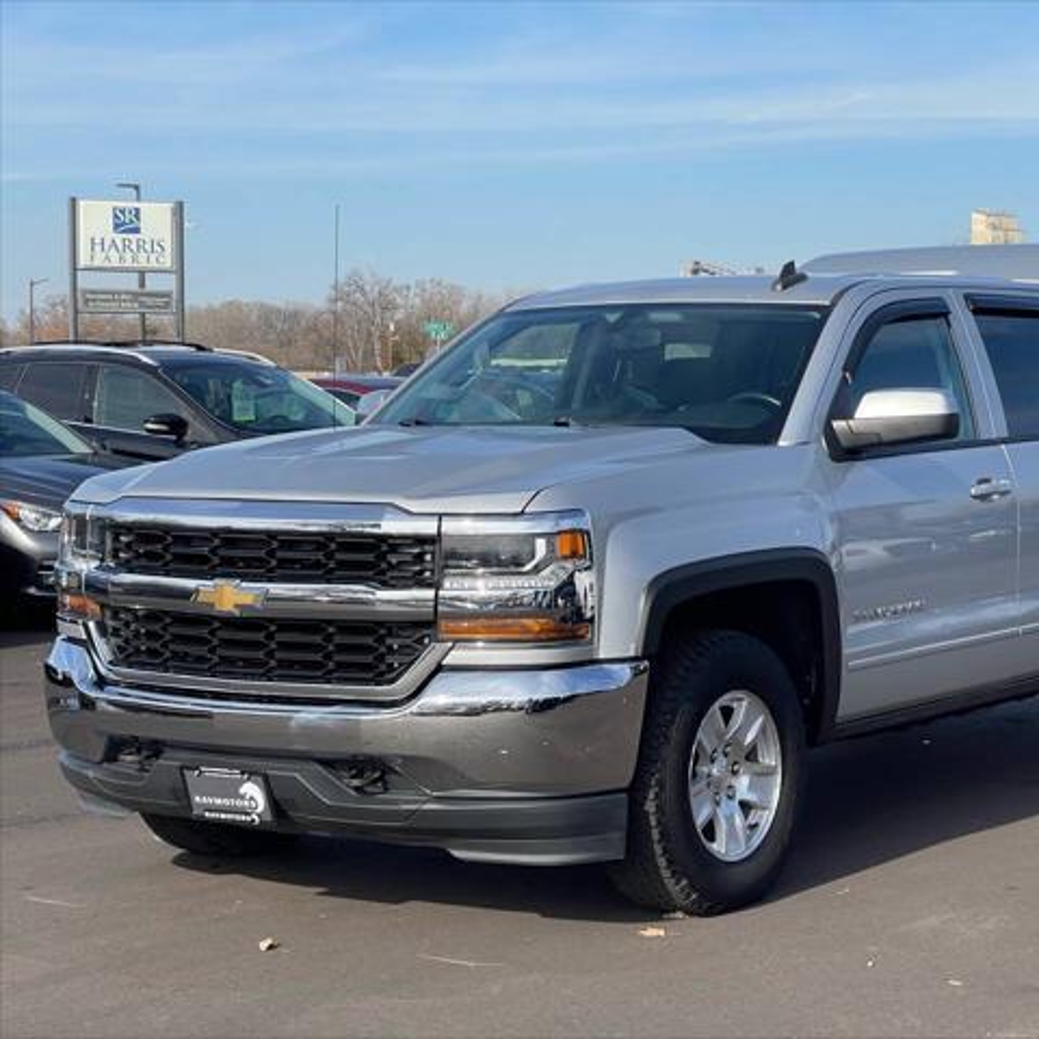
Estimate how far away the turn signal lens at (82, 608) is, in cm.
629.3
